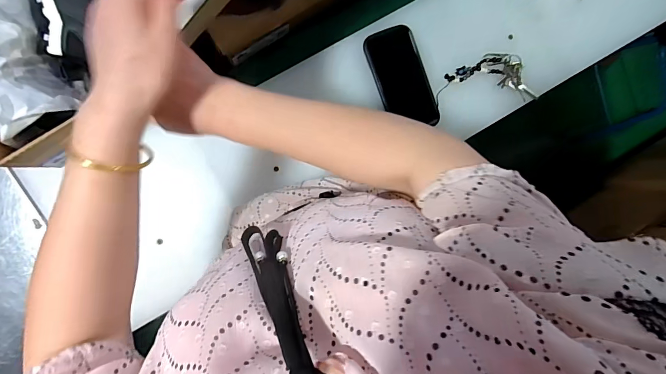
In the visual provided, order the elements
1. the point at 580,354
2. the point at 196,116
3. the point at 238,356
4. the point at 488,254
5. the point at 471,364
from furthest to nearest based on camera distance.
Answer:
the point at 196,116, the point at 238,356, the point at 488,254, the point at 471,364, the point at 580,354

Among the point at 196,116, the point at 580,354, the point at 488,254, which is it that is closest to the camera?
the point at 580,354

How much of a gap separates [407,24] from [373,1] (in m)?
0.096

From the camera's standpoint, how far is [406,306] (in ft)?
0.679

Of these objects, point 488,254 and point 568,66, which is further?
point 568,66

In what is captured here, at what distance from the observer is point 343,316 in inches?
8.80

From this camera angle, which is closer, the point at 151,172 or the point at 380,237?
the point at 380,237

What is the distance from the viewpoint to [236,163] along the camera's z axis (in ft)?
1.833

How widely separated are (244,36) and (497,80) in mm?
409

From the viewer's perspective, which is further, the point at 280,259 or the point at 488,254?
the point at 280,259

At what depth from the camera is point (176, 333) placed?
254 mm

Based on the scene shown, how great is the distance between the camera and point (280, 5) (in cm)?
48.6

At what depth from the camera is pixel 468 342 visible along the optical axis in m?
0.182

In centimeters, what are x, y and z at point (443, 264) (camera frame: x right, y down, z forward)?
(6.4, 4.5, 21.0)

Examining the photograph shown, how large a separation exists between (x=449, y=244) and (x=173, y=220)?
45.8 cm

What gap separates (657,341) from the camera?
5.92 inches

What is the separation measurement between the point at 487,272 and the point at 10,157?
0.503m

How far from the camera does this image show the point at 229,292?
10.61 inches

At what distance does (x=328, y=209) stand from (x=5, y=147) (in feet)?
1.279

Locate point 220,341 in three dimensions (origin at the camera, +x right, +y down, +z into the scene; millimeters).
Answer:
(-74, 101, 235)

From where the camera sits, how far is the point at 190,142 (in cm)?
53.6

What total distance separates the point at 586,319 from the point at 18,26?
2.029 feet

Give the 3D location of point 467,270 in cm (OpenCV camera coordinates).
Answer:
(7.6, 4.7, 20.4)
